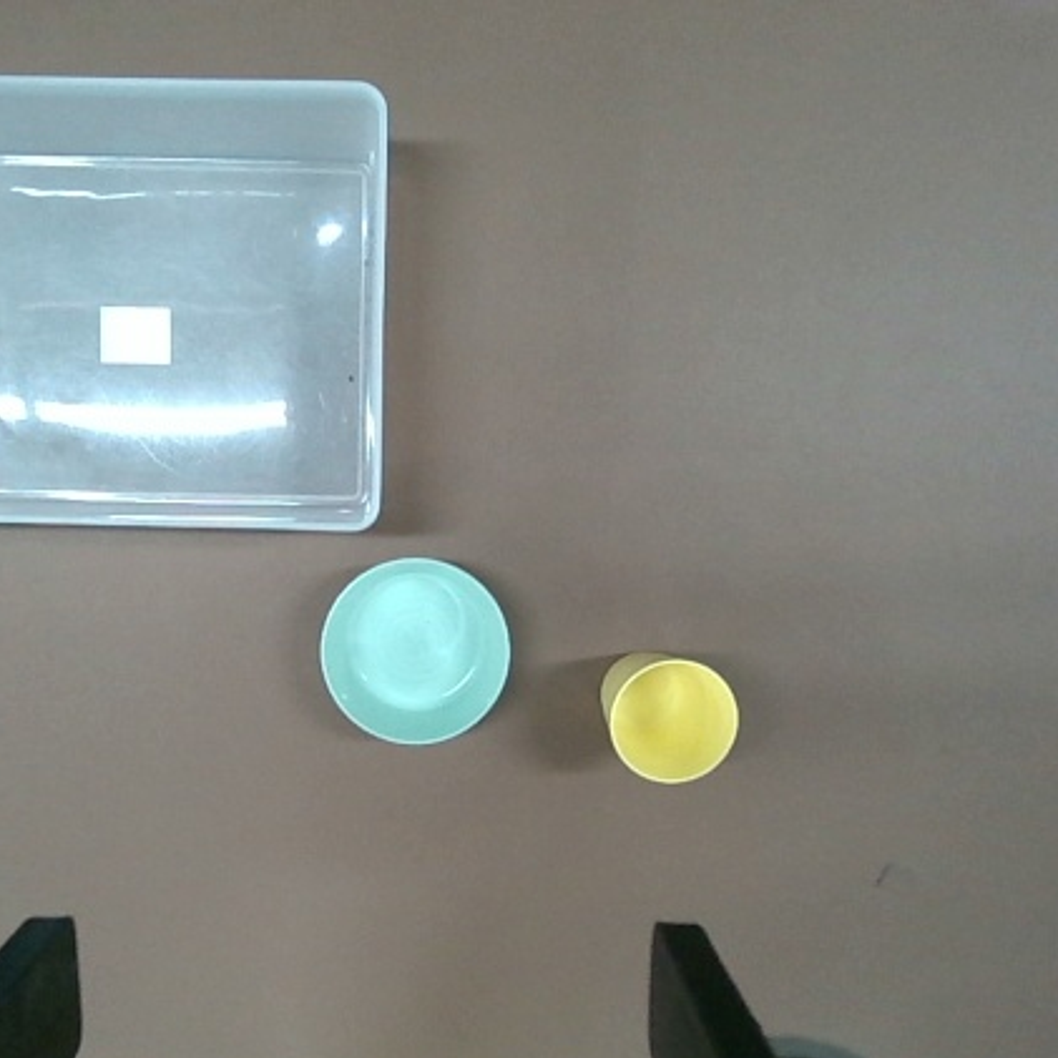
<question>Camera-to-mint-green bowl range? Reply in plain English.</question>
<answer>It's roughly 65.9cm from the lens.</answer>
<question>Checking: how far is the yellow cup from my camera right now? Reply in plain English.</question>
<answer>Depth: 62.6cm.</answer>
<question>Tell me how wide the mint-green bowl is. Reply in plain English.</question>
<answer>The mint-green bowl: about 12.2cm.</answer>
